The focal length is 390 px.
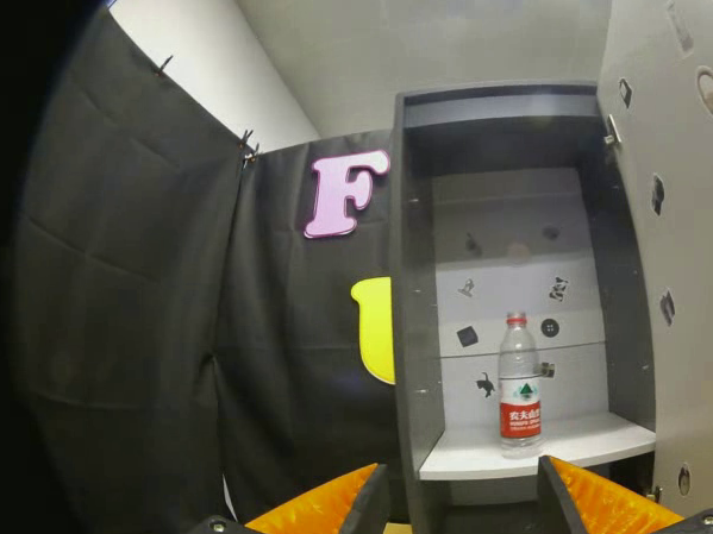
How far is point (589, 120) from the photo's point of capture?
1.712ft

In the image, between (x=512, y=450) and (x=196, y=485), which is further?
(x=196, y=485)

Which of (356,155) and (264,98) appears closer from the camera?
(356,155)

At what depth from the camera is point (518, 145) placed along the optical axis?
2.173 ft

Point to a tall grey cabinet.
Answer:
(419, 324)

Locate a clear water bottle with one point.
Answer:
(520,387)

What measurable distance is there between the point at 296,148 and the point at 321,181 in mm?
259

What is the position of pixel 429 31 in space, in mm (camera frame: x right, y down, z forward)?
(345, -1774, 2023)

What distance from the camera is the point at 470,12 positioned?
70.28 inches

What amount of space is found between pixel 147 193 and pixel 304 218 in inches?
23.37

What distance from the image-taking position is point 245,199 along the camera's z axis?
148.8cm

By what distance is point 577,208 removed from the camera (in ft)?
2.387

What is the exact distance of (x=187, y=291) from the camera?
4.137 feet

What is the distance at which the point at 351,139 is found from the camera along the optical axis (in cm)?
138.5

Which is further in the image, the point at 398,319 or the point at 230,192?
the point at 230,192

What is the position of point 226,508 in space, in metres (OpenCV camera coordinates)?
(-0.543, 0.933, 1.030)

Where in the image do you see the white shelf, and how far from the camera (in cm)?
(585, 443), 43.9 cm

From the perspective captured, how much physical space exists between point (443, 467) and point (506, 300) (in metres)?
0.417

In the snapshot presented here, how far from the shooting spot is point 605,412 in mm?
585

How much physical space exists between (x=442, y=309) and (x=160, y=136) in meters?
1.234
